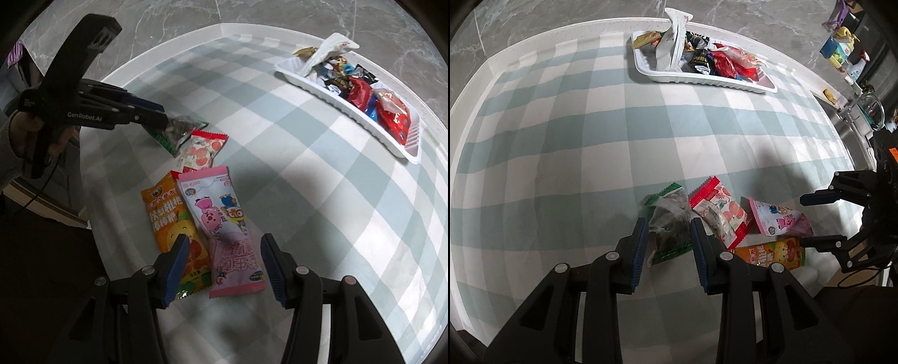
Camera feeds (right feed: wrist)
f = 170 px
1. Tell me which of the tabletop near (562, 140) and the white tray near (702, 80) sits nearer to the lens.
The tabletop.
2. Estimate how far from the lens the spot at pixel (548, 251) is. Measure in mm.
About 126 mm from the camera.
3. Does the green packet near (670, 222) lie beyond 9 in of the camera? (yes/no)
No.
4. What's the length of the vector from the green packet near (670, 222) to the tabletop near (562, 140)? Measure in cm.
approx 15.5 cm
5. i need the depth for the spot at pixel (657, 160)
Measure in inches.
I'd estimate 7.3 in.
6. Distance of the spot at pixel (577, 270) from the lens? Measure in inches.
Approximately 2.7 in.
